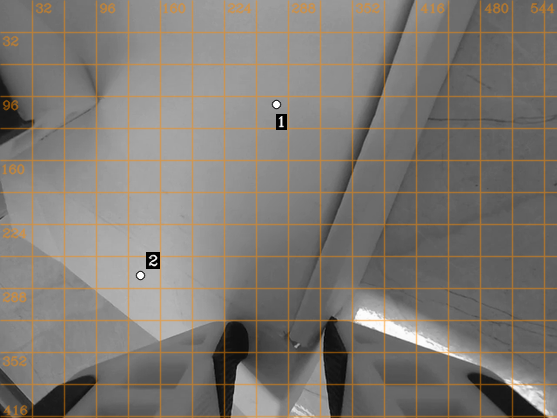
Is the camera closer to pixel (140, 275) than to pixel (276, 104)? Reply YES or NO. NO.
